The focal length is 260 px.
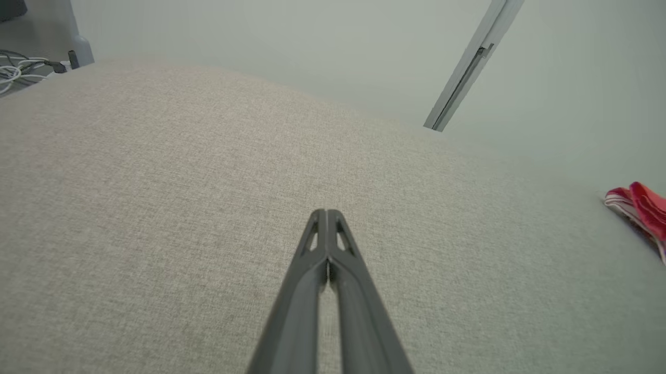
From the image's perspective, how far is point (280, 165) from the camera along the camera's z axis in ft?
0.784

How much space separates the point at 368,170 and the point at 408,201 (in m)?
0.053

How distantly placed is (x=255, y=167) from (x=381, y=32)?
1.829ft

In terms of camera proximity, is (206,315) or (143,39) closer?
(206,315)

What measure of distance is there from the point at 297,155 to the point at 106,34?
0.776m

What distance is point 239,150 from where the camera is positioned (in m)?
0.241

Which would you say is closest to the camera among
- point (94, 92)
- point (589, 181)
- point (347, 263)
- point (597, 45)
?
point (347, 263)

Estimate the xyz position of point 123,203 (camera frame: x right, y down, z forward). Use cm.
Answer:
(-14.5, 0.4, 17.2)

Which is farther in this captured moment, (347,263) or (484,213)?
(484,213)

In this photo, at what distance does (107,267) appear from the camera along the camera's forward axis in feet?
0.470

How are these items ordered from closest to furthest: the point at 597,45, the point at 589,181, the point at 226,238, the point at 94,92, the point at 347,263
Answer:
the point at 347,263, the point at 226,238, the point at 94,92, the point at 597,45, the point at 589,181

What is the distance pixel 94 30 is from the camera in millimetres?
626

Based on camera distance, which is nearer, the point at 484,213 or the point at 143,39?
the point at 484,213

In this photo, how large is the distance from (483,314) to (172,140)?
0.968ft

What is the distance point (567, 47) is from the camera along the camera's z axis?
1.939ft

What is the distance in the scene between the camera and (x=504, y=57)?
2.053ft

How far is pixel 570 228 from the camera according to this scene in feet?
0.989

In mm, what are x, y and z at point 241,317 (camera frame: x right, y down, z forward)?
(-52, 68, 144)

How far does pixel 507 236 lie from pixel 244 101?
13.20 inches

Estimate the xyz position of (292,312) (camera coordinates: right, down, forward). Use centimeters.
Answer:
(-1.0, 2.8, 6.2)

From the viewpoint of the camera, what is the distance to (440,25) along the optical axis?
58.7cm

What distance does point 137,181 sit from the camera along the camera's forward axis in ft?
0.616

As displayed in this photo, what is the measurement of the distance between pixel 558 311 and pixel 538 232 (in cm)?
9.7
